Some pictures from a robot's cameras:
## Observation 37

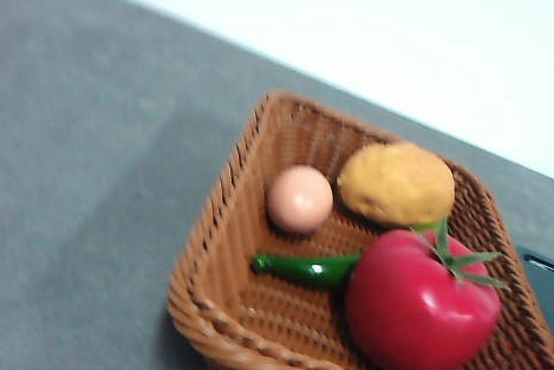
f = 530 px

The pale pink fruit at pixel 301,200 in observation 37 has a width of 4.5 cm.
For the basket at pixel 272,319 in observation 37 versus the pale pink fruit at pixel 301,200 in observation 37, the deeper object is the pale pink fruit.
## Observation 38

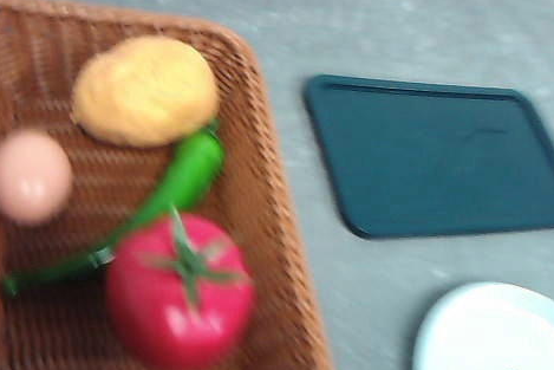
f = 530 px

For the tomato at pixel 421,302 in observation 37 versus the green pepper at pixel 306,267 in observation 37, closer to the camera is the tomato.
